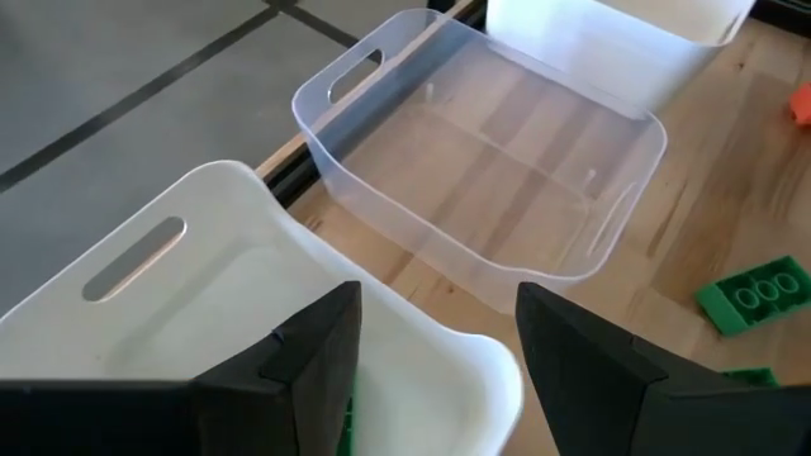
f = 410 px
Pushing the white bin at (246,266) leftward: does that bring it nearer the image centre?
No.
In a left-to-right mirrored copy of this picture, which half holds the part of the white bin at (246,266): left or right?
Right.
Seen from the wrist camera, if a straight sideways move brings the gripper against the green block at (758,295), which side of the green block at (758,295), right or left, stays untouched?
Right.
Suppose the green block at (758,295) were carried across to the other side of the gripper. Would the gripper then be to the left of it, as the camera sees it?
No.
